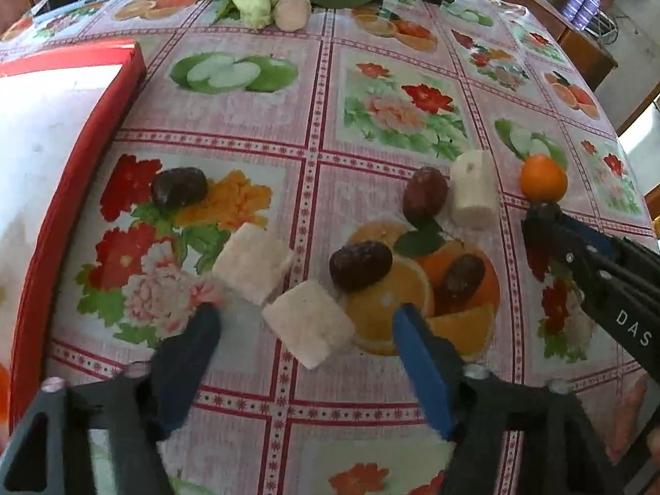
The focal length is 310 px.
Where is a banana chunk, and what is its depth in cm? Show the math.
Location: (308, 323)
Edge pixels: (286, 291), (332, 354)
Apparent span = sqrt((332 - 286)^2 + (354 - 291)^2) = 78 px
Physical span ≈ 2.7 cm
Distance = focal length * physical span / apparent span = 310 * 2.7 / 78 = 10.7 cm
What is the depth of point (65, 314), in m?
0.108
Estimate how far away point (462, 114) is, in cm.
19.8
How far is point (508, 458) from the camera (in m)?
0.101
